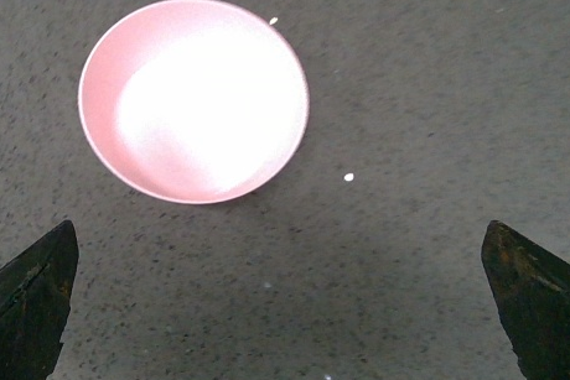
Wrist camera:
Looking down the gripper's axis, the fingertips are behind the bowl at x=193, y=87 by 204 millimeters.
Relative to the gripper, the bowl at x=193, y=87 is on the left.
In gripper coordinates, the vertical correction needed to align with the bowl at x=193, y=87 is 66 millimeters down.
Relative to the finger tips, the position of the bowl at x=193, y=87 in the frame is higher.
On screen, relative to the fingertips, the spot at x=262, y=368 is lower.
